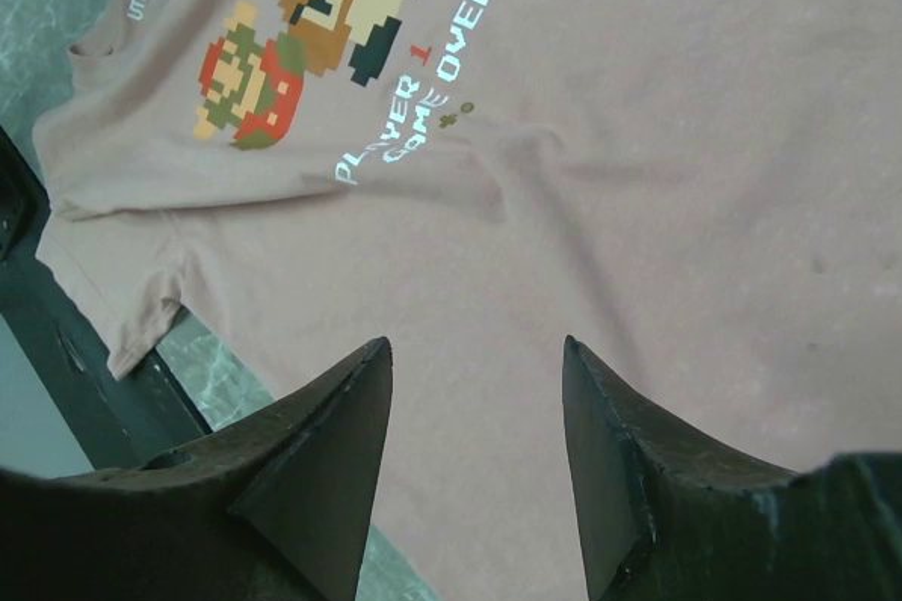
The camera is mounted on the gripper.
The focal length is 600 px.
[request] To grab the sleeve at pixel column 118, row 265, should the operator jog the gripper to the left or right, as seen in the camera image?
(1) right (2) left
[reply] (2) left
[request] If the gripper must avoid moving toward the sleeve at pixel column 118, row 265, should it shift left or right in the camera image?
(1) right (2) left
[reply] (1) right
